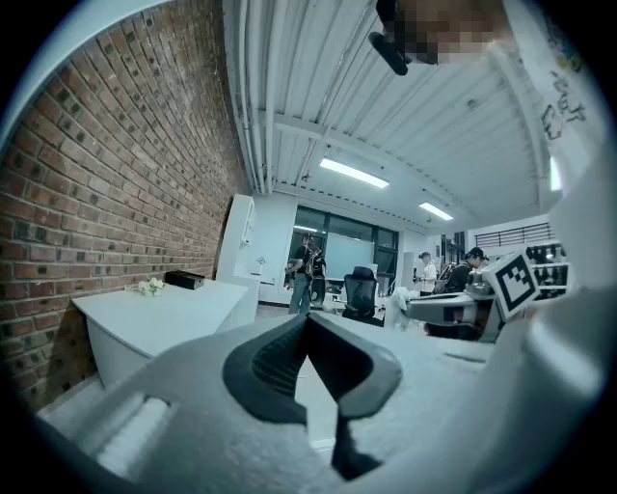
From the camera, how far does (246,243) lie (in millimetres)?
2435

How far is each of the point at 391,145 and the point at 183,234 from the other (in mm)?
2740

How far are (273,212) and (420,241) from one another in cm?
486.6

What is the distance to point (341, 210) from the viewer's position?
154.02 inches

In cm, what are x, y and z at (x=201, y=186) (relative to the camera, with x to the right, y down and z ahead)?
(-97.3, -53.1, 113.1)

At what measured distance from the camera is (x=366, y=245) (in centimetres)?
425.5

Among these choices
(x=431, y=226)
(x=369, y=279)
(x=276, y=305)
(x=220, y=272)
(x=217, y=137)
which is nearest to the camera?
(x=217, y=137)

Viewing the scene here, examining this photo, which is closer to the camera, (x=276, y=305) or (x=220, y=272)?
(x=220, y=272)

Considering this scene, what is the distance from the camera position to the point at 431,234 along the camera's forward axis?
4.165m

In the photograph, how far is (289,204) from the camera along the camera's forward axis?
3.486 meters

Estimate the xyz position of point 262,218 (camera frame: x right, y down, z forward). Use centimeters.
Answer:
(-101.7, -58.2, 323.3)

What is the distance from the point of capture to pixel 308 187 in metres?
3.472

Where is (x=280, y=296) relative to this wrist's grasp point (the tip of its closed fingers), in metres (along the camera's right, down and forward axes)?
(-0.634, 1.162, 3.114)

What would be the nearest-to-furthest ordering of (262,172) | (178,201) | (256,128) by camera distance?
(178,201)
(256,128)
(262,172)

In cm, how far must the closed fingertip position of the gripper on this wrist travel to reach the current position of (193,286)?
116.3

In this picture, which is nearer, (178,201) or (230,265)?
(178,201)

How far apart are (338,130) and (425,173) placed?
1.739 meters

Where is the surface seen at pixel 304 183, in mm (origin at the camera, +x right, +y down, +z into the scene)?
(-73, -1428, 3317)

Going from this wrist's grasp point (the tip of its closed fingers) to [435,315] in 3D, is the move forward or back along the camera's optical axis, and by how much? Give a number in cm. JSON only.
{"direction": "forward", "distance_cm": 3.3}

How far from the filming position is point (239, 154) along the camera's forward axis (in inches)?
71.66

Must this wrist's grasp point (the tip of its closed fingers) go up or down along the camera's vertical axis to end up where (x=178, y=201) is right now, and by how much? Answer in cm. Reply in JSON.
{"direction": "up", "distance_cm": 37.3}

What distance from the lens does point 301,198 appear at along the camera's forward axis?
3.570m

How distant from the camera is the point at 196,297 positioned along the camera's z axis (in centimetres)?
78.0

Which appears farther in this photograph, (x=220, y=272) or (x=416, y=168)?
(x=416, y=168)

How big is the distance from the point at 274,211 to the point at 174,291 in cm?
281.8

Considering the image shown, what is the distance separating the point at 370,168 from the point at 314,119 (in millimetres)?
1335

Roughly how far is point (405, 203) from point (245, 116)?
375.8 centimetres
